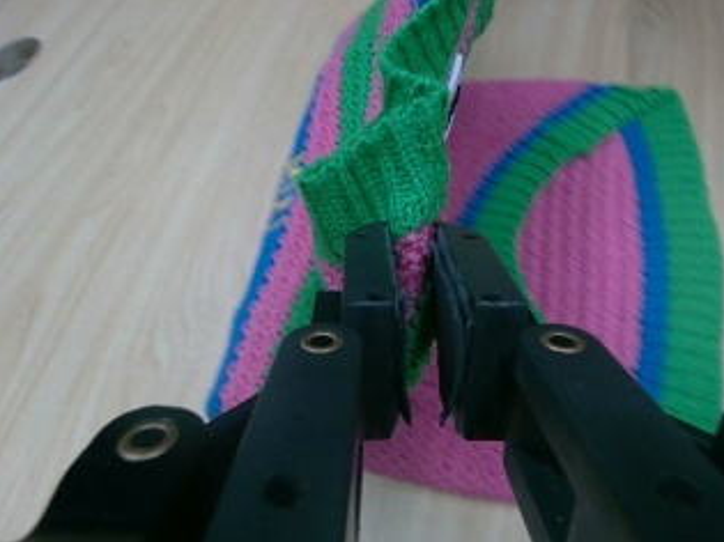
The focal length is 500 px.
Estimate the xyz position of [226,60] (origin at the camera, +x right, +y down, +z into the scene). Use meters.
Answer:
(-0.078, -0.121, 0.288)

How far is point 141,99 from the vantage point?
29.0 cm

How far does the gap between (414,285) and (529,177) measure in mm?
107

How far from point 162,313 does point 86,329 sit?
0.035m

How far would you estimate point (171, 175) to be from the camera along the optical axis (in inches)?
9.77

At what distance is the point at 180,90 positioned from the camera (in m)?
0.284

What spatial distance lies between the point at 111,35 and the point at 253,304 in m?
0.261

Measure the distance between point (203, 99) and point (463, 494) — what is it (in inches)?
9.29

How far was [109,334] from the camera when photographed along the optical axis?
20.6 cm

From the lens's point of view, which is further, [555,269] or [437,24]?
[555,269]

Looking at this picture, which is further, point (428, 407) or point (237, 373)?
point (237, 373)

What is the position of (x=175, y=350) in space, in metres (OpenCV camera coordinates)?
(-0.072, 0.031, 0.194)

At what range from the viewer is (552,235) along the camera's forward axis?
17.4 centimetres

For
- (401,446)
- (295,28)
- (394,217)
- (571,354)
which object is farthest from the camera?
(295,28)

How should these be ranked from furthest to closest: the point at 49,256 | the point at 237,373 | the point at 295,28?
the point at 295,28 > the point at 49,256 > the point at 237,373

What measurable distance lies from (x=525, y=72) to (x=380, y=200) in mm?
156

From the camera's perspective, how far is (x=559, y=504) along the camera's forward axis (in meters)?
0.064

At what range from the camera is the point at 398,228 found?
108 mm

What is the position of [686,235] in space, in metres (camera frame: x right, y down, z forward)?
(0.110, -0.012, 0.166)

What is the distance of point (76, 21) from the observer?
362 mm

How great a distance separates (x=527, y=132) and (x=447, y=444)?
0.417 ft

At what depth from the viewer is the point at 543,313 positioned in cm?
16.0

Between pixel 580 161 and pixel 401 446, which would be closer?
pixel 401 446
